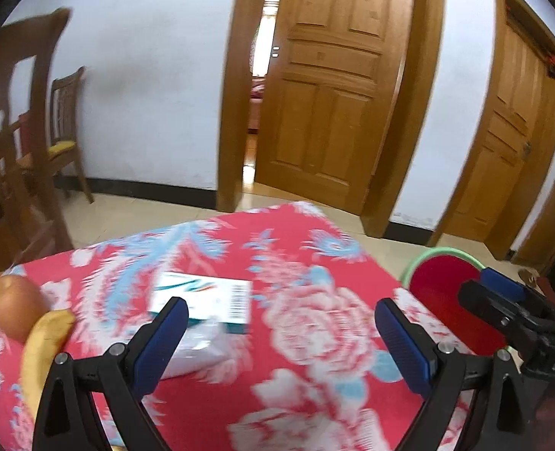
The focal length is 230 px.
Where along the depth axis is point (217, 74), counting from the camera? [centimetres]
91.3 centimeters.
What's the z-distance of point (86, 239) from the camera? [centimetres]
99.3 centimeters.
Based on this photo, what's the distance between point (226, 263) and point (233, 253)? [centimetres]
1.8 centimeters.
